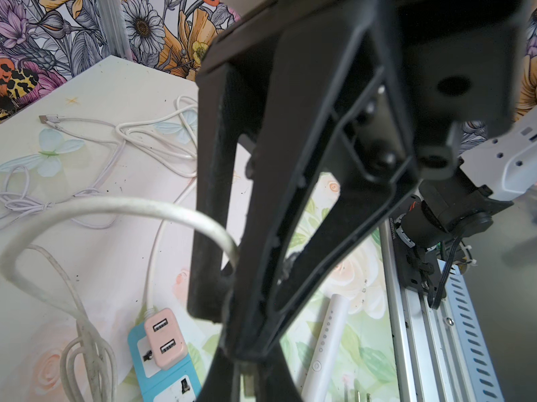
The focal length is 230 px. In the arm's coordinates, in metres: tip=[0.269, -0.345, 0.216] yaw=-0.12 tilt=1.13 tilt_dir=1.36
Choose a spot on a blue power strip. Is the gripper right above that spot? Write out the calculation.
Blue power strip: at (166, 386)
Where the gripper would land: (250, 322)
Gap right in the image ≈ -0.048 m
Gap up in the image ≈ -0.024 m
Image right, in the arm's axes = (cos(yaw), sin(yaw)) = (cos(-0.12), sin(-0.12)) = (0.993, -0.120)
Image up, in the arm's axes = (-sin(yaw), cos(yaw)) = (0.120, 0.993)
Move = gap right · image right + gap up · image up = -0.048 · (0.993, -0.120) + (-0.024) · (0.120, 0.993) = (-0.051, -0.018) m
Target = tip + move = (0.269, -0.345) + (-0.051, -0.018) = (0.218, -0.363) m
Length of the move = √((-0.051)² + (-0.018)²) = 0.054 m
Lined up (within 0.02 m)? 0.054 ≥ 0.02, so no
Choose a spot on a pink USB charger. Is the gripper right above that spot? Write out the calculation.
Pink USB charger: at (168, 346)
Where the gripper would land: (250, 322)
Gap right in the image ≈ -0.048 m
Gap up in the image ≈ 0.003 m
Image right, in the arm's axes = (cos(yaw), sin(yaw)) = (cos(-0.12), sin(-0.12)) = (0.993, -0.120)
Image up, in the arm's axes = (-sin(yaw), cos(yaw)) = (0.120, 0.993)
Move = gap right · image right + gap up · image up = -0.048 · (0.993, -0.120) + 0.003 · (0.120, 0.993) = (-0.047, 0.009) m
Target = tip + move = (0.269, -0.345) + (-0.047, 0.009) = (0.222, -0.336) m
Length of the move = √((-0.047)² + 0.009²) = 0.048 m
Lined up (within 0.02 m)? 0.048 ≥ 0.02, so no
